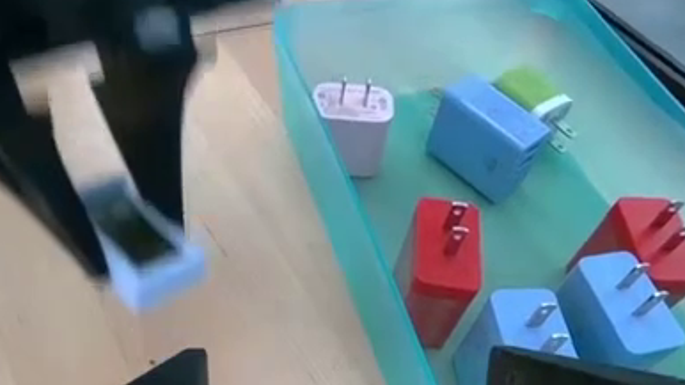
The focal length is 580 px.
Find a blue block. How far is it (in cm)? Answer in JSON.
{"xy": [487, 133], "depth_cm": 30.5}
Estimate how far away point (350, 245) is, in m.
0.274
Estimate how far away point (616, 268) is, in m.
0.241
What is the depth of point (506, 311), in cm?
22.8
